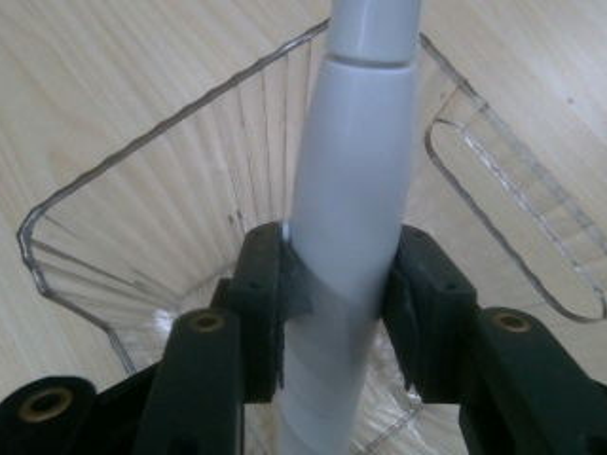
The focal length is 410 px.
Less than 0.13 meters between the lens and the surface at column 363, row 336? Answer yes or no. Yes.
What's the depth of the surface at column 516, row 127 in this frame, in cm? 22.0 centimeters.
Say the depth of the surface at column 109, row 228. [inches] 7.3 inches.
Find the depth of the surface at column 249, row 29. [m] 0.223 meters.
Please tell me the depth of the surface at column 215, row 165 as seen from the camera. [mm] 199 millimeters.
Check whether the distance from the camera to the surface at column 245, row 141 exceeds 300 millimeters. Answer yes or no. No.
